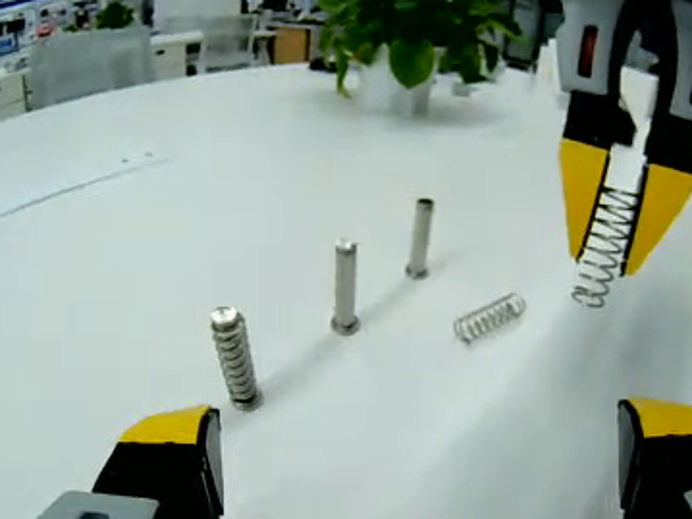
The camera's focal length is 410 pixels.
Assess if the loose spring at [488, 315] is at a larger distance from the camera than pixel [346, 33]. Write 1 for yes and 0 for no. 0
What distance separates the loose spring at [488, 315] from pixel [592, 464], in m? approximately 0.116 metres
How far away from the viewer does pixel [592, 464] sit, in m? approximately 0.160 metres
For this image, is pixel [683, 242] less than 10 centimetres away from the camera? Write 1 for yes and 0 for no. 0
